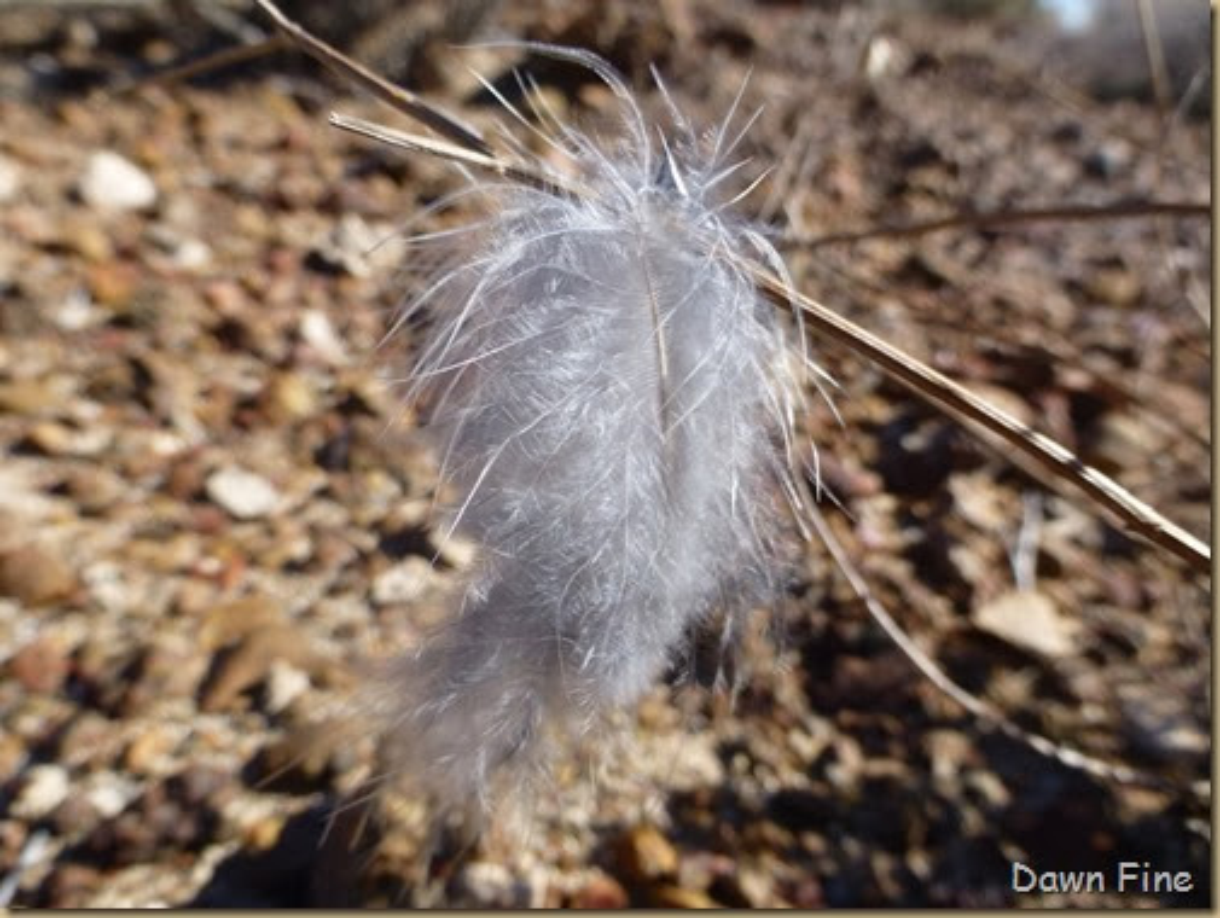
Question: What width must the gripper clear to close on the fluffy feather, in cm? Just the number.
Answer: 2.9

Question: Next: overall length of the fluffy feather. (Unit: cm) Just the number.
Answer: 5.2

